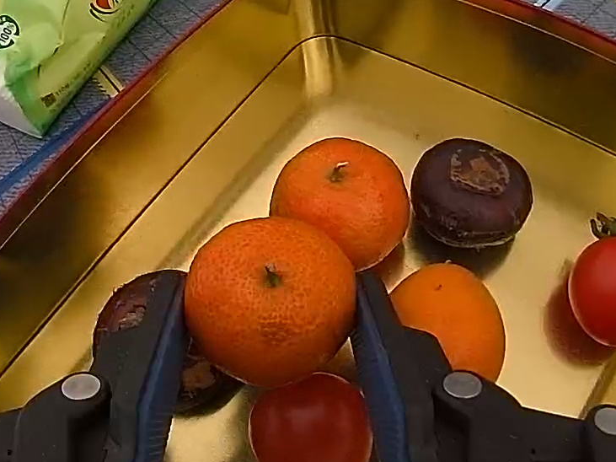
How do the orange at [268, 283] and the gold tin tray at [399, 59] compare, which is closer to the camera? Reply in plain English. For the orange at [268, 283] versus the gold tin tray at [399, 59], closer to the camera is the orange.
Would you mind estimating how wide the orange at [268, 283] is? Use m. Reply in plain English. The orange at [268, 283] is roughly 0.036 metres across.
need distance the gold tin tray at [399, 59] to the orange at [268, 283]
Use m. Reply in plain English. Straight-line distance, the gold tin tray at [399, 59] to the orange at [268, 283]: 0.130 metres.
